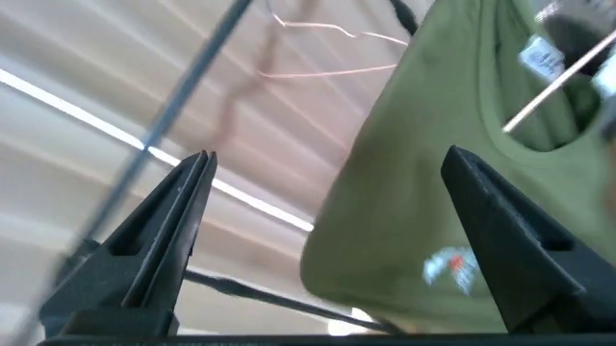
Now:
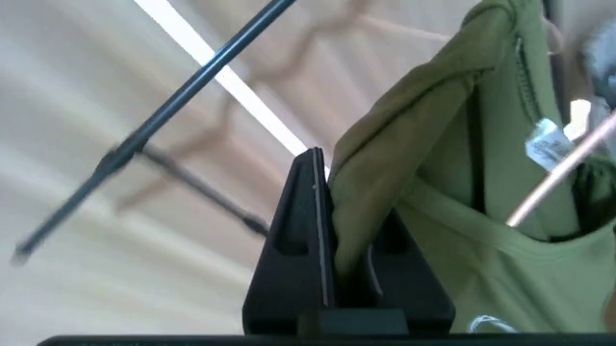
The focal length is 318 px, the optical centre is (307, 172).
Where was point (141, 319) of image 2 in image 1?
out of view
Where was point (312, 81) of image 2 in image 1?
[245, 138]
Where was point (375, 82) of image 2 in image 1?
[303, 122]
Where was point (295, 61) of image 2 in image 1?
[224, 125]
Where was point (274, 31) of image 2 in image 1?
[197, 105]
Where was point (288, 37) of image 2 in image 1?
[211, 106]
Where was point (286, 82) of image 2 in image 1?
[221, 145]
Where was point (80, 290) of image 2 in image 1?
out of view
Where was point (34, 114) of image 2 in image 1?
out of view
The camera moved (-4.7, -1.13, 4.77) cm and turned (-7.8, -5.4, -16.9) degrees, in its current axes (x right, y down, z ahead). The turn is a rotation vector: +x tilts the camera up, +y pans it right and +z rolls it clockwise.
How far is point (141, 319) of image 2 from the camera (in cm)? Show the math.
In image 1: out of view, so can't triangulate
Depth ≈ 104.1 cm
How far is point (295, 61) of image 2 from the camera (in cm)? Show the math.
In image 1: (224, 125)
Lens distortion: small
Without the rotation = (224, 125) rotated by (7.8, 5.4, 16.9) degrees = (276, 63)
Disparity in x = 276 - 295 = -19 px
Pixels from centre = 276 - 307 = -31 px
Depth = (focal length × move right - pixels from centre × move ahead) / disparity = (318 × (-4.7) - (-31) × 4.77) / (-19) = (-1494.6 - (-147.87)) / (-19) = -1346.73 / (-19) = 70.9 cm
